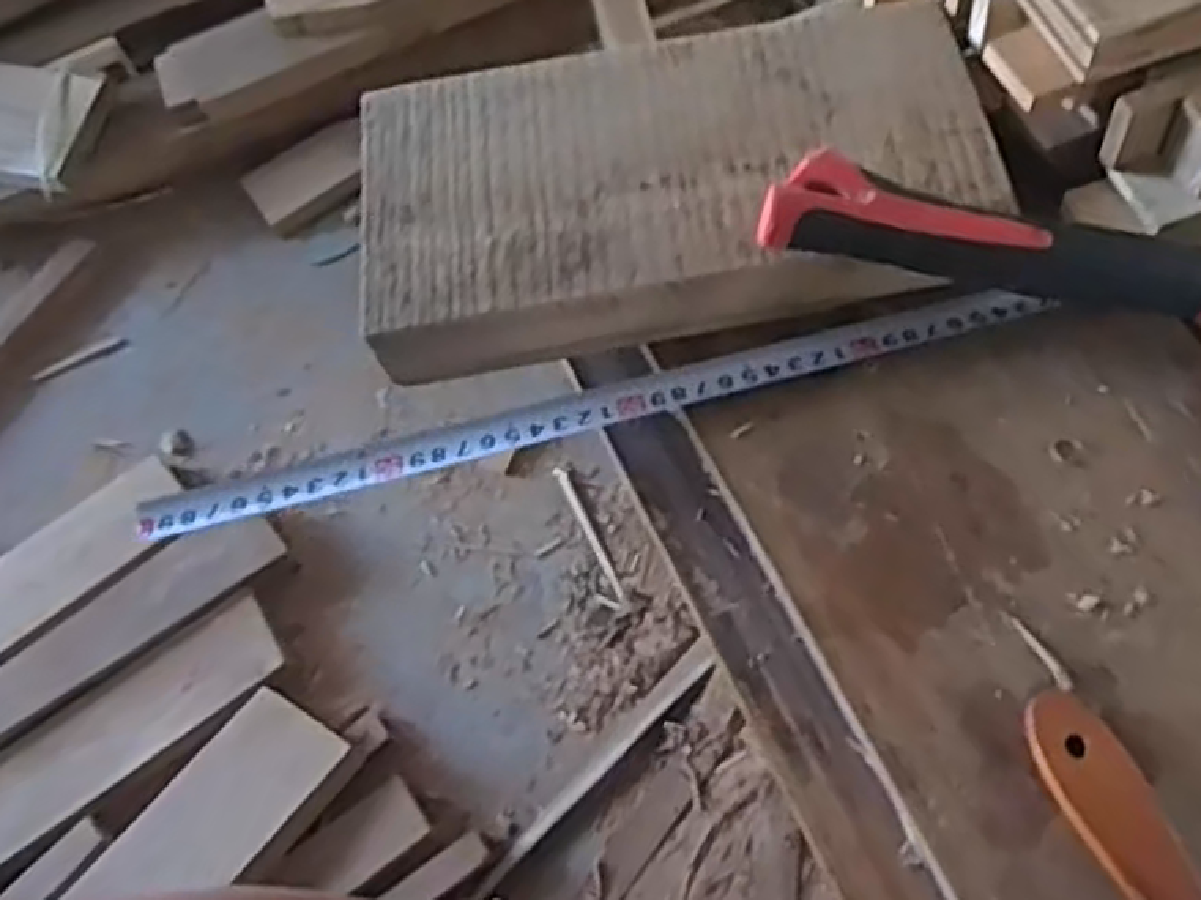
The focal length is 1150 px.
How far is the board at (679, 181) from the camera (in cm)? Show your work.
Edges: (360, 260), (994, 137)
Physical span ≈ 27.9 cm
Span in pixels = √((994 - 360)² + (260 - 137)²) = 646 px
Depth = focal length · physical span / span in pixels = 1150 · 27.9 / 646 = 49.7 cm
